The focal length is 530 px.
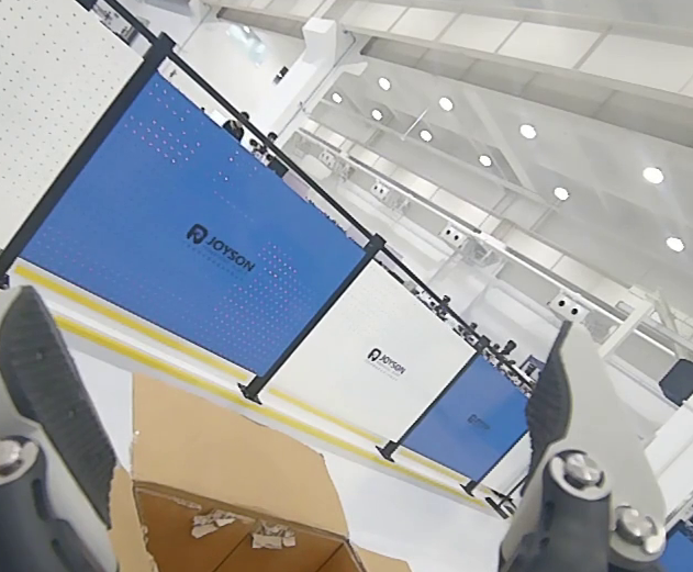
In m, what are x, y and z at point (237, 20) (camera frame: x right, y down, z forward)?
(-2.607, -6.402, 12.524)

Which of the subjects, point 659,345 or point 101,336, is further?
point 659,345

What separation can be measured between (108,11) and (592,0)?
8935 mm

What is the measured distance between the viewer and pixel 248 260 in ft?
8.535

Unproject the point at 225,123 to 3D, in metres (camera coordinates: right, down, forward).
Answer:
(-0.513, -0.696, 2.225)

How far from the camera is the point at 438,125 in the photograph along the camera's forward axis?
11.501 meters

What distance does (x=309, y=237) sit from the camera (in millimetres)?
2709

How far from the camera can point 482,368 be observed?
4.043 m

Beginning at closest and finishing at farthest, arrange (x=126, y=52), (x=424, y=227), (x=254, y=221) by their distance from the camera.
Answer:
1. (x=126, y=52)
2. (x=254, y=221)
3. (x=424, y=227)

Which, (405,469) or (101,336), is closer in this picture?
(101,336)

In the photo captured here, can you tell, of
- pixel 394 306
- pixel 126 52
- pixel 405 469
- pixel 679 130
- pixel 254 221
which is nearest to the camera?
pixel 126 52

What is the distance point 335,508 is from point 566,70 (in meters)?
9.488

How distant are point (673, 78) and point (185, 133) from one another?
7754mm

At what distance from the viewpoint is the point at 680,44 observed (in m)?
7.756

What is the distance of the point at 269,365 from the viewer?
2984 millimetres

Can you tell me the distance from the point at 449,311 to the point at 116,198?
86.99 inches

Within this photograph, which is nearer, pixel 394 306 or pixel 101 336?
pixel 101 336

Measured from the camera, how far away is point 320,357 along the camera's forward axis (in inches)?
124.83

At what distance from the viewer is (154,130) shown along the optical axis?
208.6cm

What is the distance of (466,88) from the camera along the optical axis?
1061.8 centimetres

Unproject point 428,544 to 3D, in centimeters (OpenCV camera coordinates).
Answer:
(51.1, 159.8, 322.3)

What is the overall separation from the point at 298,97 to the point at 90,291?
418.68 inches

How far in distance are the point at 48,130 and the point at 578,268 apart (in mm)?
9467
